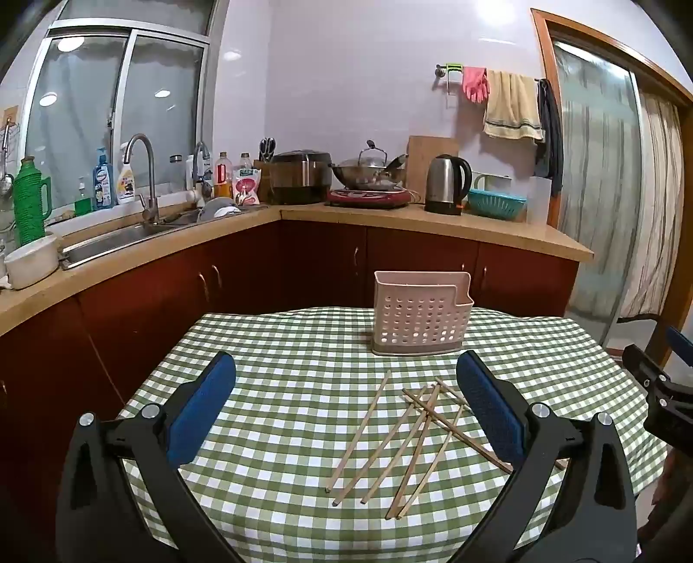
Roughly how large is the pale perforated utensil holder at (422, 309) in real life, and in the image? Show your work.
Real span ≈ 15.7 cm
Opposite edges: (422, 354), (423, 271)
Span in the image = √((423 − 422)² + (354 − 271)²) = 83 px
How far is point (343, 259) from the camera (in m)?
0.958
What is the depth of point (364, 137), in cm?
130.1
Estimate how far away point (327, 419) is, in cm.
34.1
